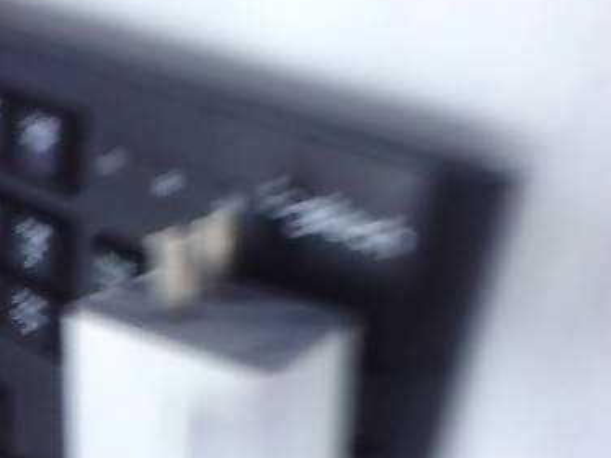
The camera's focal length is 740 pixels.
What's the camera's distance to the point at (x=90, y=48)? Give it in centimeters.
16.4 cm
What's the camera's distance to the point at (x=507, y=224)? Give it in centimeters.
13.9 cm
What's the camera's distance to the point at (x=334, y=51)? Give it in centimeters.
14.9 cm
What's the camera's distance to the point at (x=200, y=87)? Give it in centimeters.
14.9 cm
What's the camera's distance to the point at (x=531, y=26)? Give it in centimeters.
13.1 cm
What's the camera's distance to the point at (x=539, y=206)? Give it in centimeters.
13.5 cm
